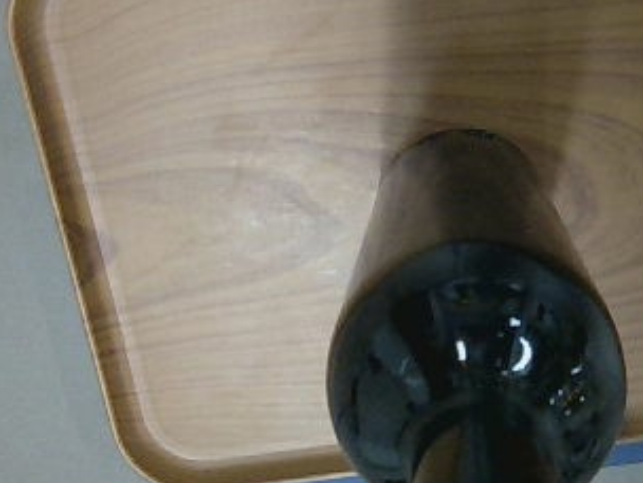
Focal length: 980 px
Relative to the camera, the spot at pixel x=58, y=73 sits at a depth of 15 inches.
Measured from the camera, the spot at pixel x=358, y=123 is 15 inches away.
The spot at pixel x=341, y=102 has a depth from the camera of 14 inches.
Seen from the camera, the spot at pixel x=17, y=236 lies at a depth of 16 inches.
